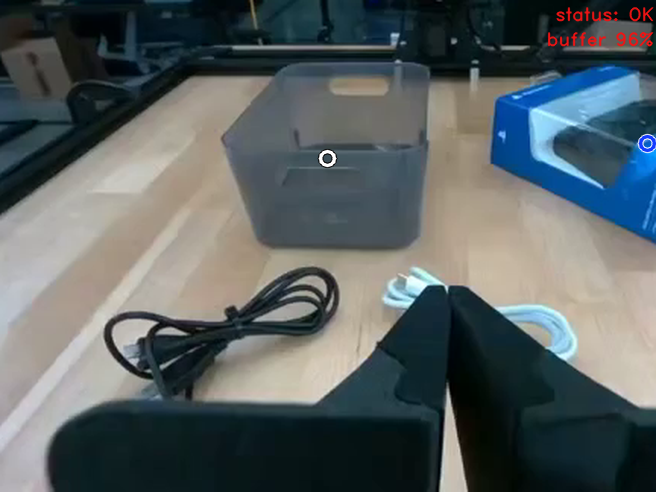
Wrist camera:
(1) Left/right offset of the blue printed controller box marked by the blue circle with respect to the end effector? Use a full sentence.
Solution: In the left-right direction, the blue printed controller box marked by the blue circle is displaced from the claw by 17.0 cm to the right.
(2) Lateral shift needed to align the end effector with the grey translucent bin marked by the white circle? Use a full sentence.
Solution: Relative to the jaws, the side-to-side position of the grey translucent bin marked by the white circle is 5.8 cm to the left.
